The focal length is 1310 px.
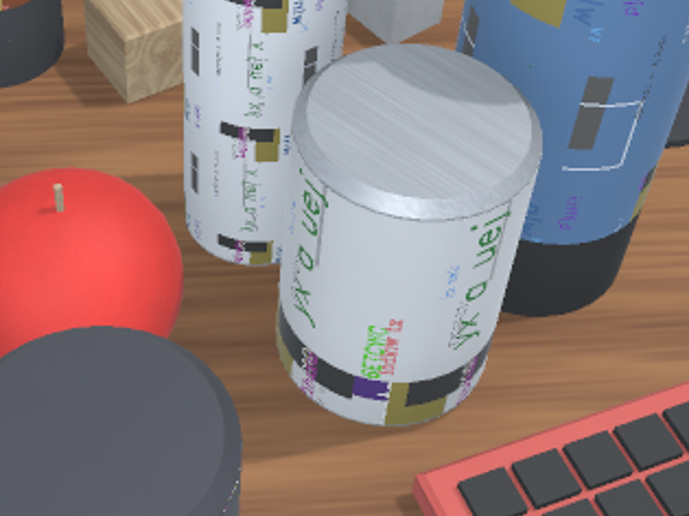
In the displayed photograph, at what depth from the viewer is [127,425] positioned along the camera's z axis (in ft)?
0.951

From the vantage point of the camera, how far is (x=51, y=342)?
0.302 metres

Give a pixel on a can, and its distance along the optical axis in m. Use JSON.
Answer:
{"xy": [401, 228], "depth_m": 0.363}

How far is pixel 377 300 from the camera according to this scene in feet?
1.273

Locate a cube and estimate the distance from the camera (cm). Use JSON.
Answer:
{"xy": [136, 33], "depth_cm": 50.8}

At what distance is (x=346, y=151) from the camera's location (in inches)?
14.51

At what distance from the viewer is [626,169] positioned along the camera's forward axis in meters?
0.426

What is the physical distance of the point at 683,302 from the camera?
1.601 feet
